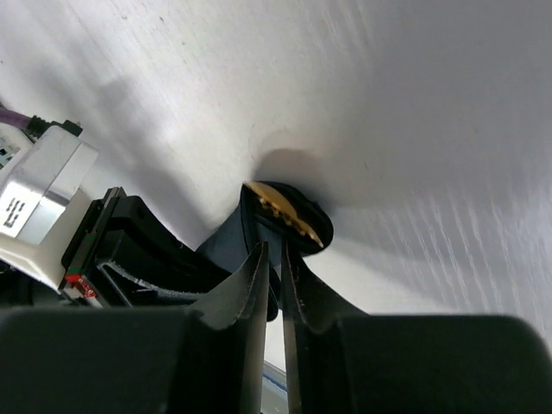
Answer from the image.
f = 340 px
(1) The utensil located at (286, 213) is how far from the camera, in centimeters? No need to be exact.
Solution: I'd say 13 centimeters.
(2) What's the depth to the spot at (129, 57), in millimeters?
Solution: Approximately 148 millimeters.
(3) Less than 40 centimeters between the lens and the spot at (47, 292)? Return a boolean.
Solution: true
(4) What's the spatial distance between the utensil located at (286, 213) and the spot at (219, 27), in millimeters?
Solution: I'd say 66 millimeters.
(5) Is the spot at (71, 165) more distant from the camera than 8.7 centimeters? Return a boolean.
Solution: true
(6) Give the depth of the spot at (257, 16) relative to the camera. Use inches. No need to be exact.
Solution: 4 inches from the camera.
